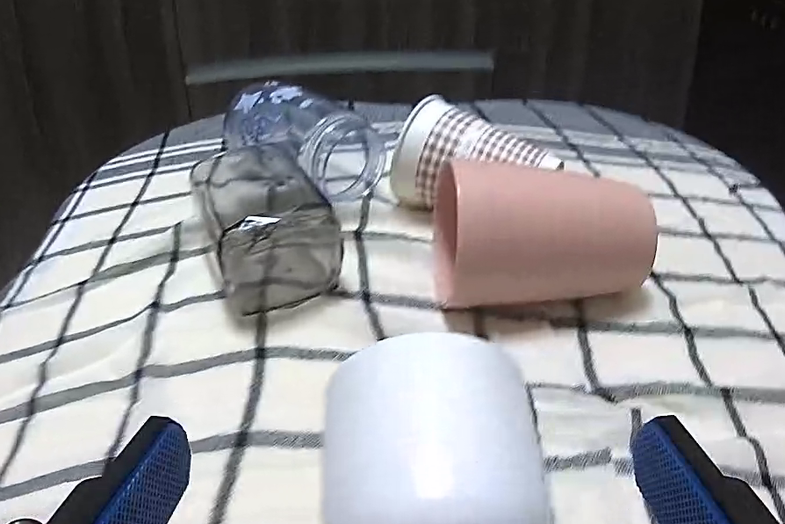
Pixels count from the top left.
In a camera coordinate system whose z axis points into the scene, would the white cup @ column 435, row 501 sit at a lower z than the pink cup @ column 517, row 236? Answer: Yes.
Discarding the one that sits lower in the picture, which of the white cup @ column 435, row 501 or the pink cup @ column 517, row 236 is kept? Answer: The pink cup.
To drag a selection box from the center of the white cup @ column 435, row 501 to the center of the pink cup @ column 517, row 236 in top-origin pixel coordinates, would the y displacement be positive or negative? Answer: Negative.
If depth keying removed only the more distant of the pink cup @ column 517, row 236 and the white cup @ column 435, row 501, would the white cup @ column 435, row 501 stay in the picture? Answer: Yes.
